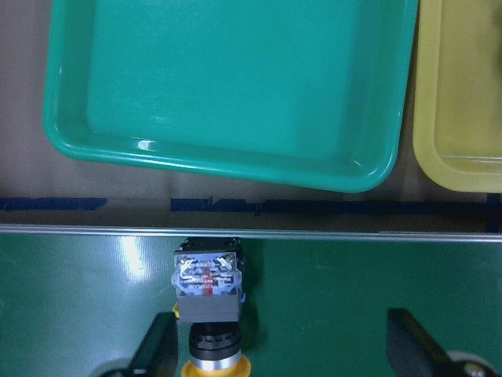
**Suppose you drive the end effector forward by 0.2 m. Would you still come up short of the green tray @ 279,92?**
no

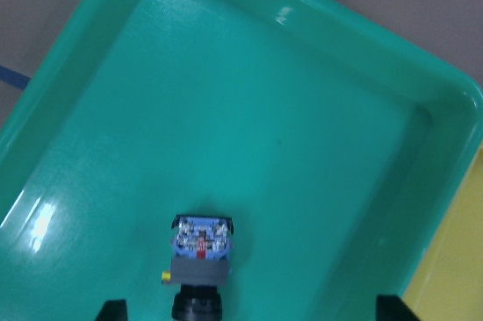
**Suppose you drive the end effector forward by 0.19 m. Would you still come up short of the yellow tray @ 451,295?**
no

